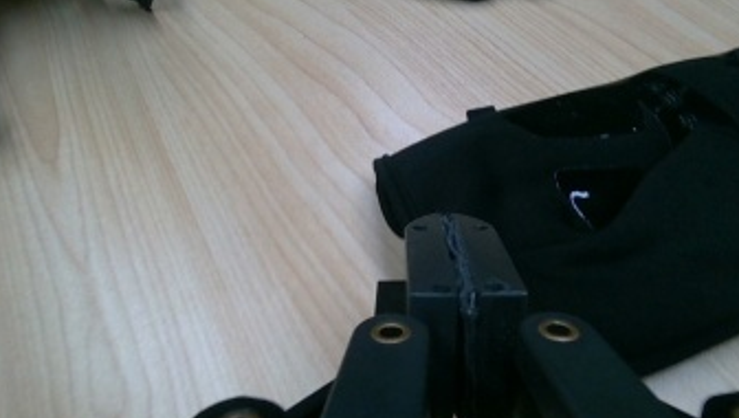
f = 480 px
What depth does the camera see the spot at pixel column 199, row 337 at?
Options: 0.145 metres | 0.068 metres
0.145 metres
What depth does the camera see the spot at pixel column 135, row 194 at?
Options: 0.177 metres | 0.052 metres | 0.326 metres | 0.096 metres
0.177 metres
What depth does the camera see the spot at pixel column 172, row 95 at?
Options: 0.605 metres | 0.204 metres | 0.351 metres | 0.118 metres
0.204 metres
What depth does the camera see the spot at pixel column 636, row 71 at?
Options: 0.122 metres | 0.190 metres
0.190 metres
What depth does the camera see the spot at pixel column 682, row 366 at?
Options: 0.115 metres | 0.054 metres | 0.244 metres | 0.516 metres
0.115 metres
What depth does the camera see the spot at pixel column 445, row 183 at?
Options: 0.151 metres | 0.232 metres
0.151 metres
